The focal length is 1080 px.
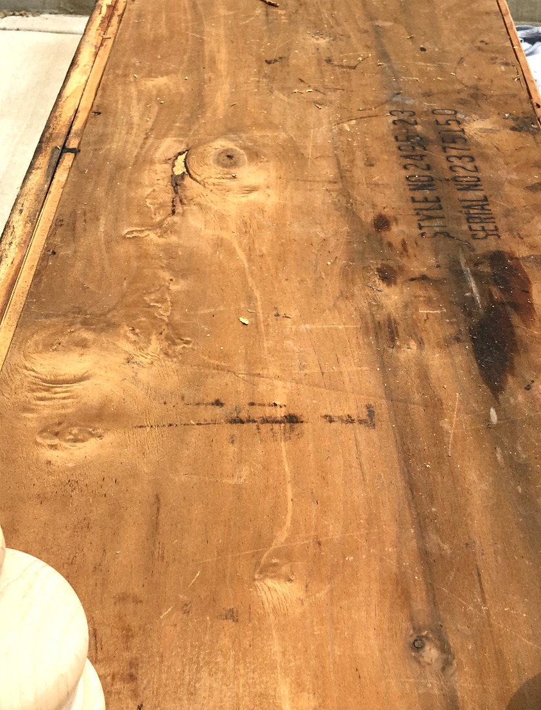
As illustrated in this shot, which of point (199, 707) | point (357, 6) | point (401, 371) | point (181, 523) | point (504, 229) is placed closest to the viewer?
point (199, 707)

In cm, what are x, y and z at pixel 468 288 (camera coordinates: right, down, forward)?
(28, -9, 154)

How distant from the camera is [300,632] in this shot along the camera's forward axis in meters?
1.07

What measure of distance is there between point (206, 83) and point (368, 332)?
78 cm

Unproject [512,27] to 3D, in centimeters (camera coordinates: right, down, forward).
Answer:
(49, -66, 223)

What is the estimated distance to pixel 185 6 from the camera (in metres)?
2.31

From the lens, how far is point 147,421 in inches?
51.9

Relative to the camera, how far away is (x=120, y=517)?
1189mm

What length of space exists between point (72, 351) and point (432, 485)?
505mm

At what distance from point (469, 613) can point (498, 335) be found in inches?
18.9

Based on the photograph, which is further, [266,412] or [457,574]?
[266,412]

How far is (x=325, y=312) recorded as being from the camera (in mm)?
1497

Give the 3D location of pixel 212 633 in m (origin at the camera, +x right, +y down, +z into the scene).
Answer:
(-0.06, 0.28, 1.07)

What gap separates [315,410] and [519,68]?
1.05m

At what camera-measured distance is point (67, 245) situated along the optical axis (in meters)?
1.61

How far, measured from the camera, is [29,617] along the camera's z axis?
851 millimetres

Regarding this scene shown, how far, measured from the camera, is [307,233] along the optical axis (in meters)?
1.65

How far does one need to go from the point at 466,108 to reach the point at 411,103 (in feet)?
0.33

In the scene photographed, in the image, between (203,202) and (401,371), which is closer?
(401,371)

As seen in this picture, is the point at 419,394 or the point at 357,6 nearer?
the point at 419,394

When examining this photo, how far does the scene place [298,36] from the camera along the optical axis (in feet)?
7.25

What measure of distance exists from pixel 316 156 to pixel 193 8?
25.6 inches

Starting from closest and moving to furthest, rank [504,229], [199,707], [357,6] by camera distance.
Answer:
[199,707], [504,229], [357,6]
